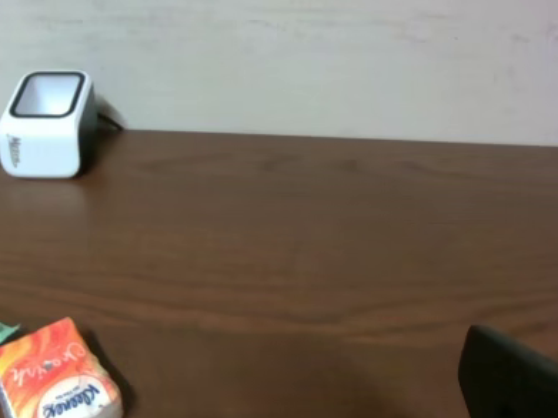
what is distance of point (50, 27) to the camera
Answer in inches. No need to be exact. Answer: ~21 inches
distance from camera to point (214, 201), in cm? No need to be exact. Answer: ~46 centimetres
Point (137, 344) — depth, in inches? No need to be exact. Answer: ~12 inches
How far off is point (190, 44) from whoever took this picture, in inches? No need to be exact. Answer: ~22 inches
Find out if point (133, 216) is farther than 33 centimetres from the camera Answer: yes
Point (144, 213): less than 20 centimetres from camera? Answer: no
